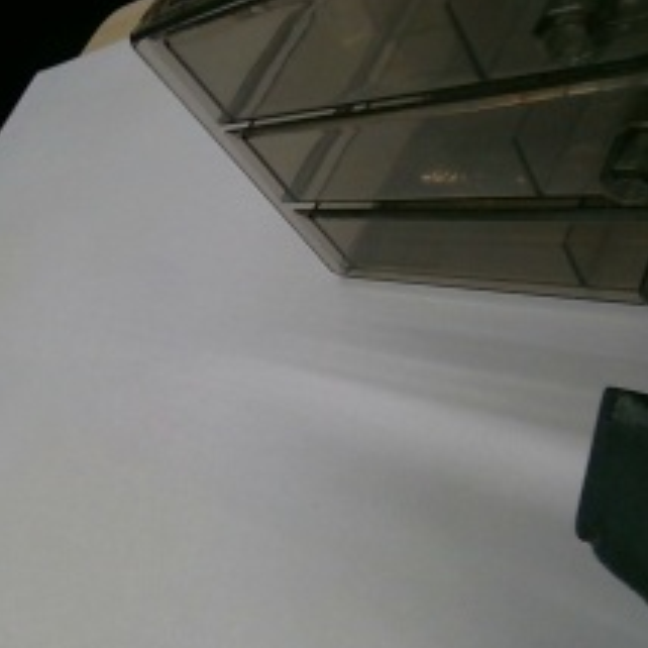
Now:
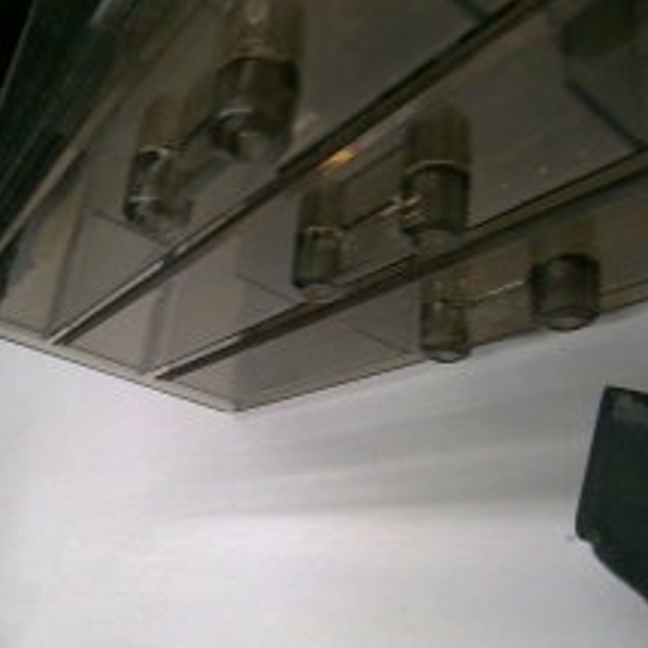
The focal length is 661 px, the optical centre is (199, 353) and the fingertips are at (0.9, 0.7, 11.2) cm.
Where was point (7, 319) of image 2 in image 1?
[187, 63]
